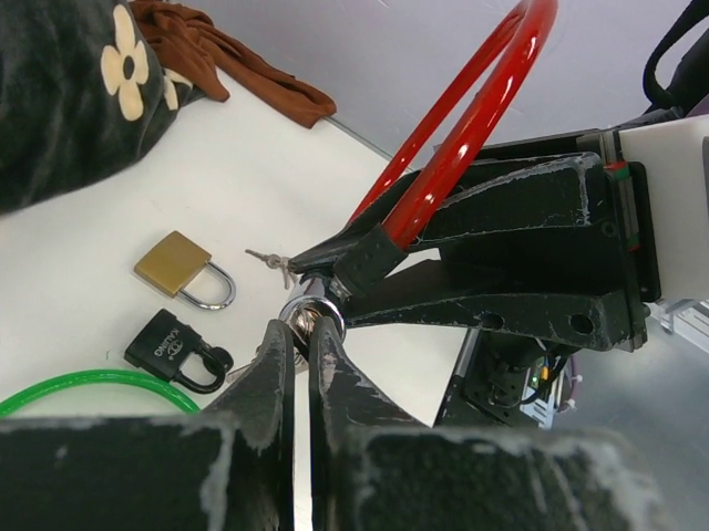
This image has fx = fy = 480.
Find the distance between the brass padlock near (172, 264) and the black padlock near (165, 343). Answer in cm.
9.7
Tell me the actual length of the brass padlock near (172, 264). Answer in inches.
3.9
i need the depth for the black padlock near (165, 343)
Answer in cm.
43.4
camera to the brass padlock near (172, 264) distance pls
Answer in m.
0.499
